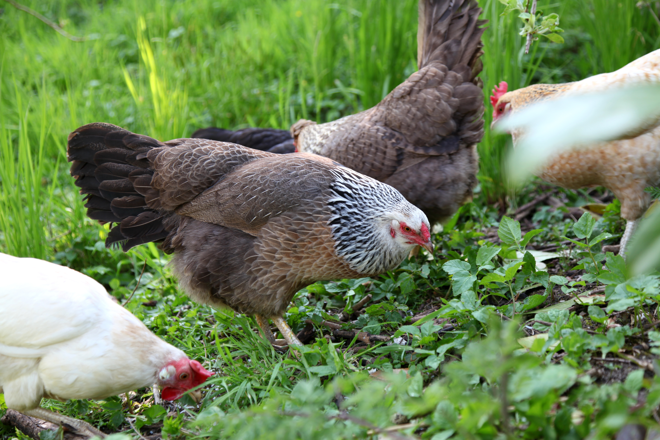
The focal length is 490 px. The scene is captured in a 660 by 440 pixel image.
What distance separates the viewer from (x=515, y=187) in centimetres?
346

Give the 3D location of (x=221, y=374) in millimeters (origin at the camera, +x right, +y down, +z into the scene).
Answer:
(-527, 749, 2365)

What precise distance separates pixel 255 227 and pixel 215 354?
71 centimetres

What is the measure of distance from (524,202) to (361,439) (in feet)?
9.20

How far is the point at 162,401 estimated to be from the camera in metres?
2.32

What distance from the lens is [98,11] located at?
707cm

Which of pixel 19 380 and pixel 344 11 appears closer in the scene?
pixel 19 380

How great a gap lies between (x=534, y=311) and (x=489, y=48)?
7.51 feet

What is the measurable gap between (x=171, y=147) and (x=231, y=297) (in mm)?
926

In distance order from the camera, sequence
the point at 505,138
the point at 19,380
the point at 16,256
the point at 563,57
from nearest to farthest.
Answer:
the point at 19,380
the point at 16,256
the point at 505,138
the point at 563,57

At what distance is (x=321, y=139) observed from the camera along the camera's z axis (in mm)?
3666

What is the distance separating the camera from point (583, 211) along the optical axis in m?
3.29

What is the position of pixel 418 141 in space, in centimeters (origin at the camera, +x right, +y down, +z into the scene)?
(60, -53, 331)

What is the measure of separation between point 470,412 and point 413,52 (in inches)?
149

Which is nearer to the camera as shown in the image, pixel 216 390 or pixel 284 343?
pixel 216 390

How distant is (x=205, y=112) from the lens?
509 centimetres

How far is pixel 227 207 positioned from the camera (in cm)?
253

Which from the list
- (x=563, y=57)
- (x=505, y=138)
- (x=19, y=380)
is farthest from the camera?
(x=563, y=57)

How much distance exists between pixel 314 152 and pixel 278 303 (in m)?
1.50

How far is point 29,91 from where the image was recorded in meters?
5.39

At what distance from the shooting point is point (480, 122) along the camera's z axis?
332cm

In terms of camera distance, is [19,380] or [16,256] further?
[16,256]

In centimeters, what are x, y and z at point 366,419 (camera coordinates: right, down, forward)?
(10, 56, 137)
